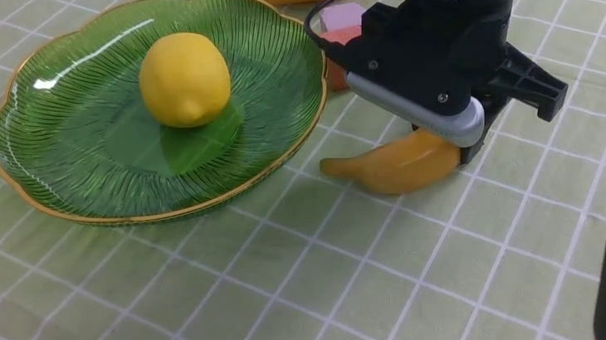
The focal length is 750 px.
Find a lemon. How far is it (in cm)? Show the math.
Pixel: (183, 76)
Edges: (184, 33), (184, 127)
Size in the image = 127 - 33 = 94 px
Physical size ≈ 7.0 cm
Distance = focal length * physical size / size in the image = 750 * 7.0 / 94 = 55.9 cm
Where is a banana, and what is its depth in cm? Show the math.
Pixel: (408, 163)
Edges: (385, 144), (400, 193)
Size in the image = sqrt((400 - 385)^2 + (193 - 144)^2) = 51 px
Physical size ≈ 3.5 cm
Distance = focal length * physical size / size in the image = 750 * 3.5 / 51 = 51.5 cm
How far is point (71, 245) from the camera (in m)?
0.512
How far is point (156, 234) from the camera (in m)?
0.517
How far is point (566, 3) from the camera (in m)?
0.684
